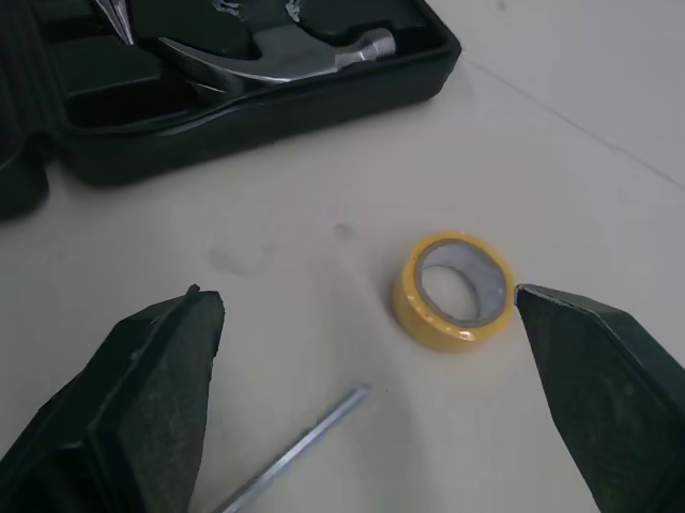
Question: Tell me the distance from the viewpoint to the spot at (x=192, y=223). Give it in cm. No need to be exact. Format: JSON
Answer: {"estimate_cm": 17}

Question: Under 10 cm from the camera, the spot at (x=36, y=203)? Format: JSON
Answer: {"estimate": false}

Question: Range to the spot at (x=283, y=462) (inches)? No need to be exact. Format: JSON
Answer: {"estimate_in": 5}

